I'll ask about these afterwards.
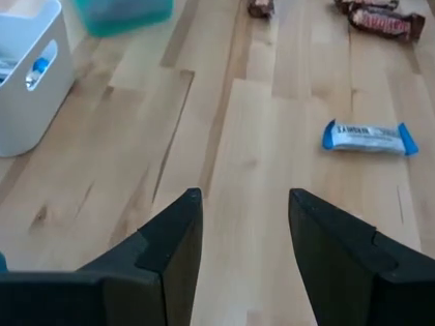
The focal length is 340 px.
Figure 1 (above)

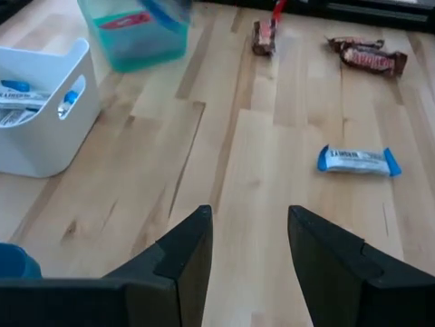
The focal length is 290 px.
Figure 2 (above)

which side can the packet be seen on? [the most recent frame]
right
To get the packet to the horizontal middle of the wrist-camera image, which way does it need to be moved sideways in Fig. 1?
left
